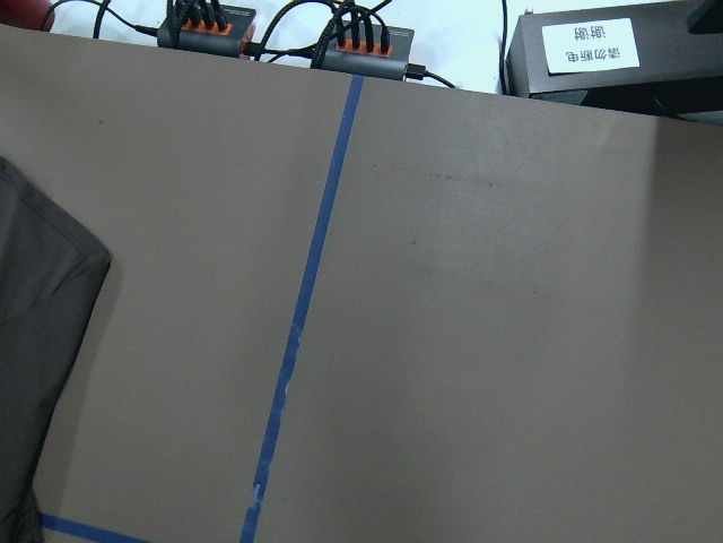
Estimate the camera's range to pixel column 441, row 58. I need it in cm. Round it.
54
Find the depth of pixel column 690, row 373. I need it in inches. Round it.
15
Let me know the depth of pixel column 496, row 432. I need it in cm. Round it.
38
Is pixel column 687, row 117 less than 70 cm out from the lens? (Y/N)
Y.
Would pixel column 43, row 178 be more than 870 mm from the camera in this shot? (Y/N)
N.
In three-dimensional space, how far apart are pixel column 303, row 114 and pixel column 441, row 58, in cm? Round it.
19
